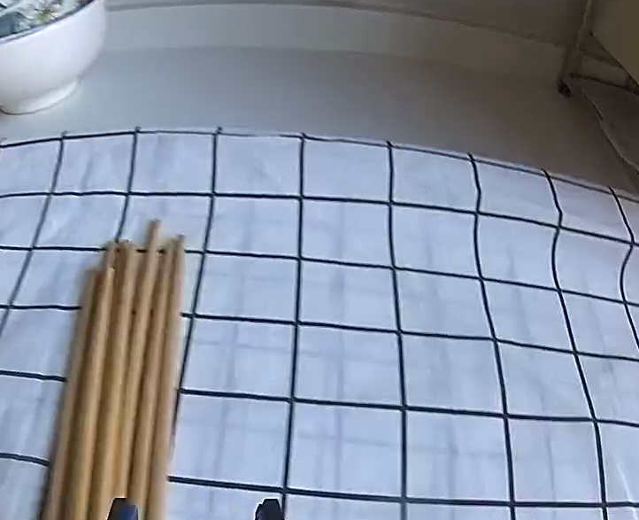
[request] How far away does the point at (451,148) sit from the point where this was shot? Roughly is fine.
[reply] 360 mm
[request] How far is it from the point at (141,326) over to the point at (378,77)? Roughly is fine.
[reply] 285 mm
[request] What's the distance from my viewpoint to the point at (503,25)? Roughly is fine.
[reply] 425 mm
[request] So how far away from us is the point at (378,77) in this picture? Roughly is fine.
[reply] 416 mm
[request] For the point at (434,65) and the point at (141,326), whose distance to the camera is larger?
[reply] The point at (434,65)
